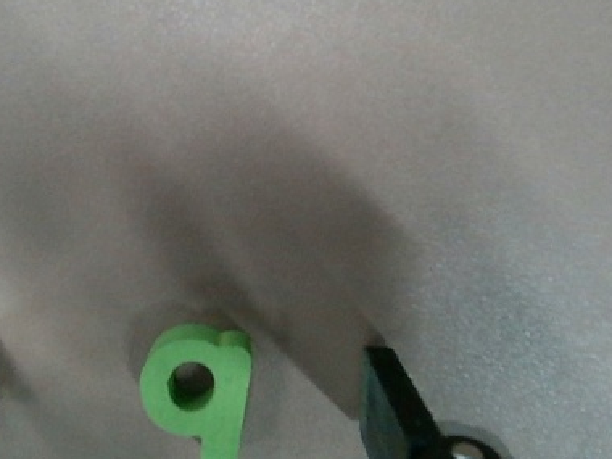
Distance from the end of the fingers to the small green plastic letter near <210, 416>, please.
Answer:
Estimated at 0.026 m.
